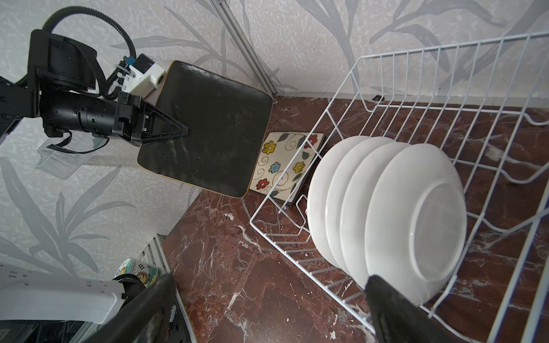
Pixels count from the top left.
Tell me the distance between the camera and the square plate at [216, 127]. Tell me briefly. Close to 37 cm.
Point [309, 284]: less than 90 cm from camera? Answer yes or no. Yes
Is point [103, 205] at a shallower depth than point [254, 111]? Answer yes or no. No
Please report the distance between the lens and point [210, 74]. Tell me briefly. 37 cm, roughly.
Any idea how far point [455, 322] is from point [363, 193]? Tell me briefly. It comes to 22 cm.
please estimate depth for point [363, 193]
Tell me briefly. Its depth is about 22 cm.
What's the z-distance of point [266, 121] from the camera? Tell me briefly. I'd estimate 38 cm.
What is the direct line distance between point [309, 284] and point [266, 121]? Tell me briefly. ~31 cm
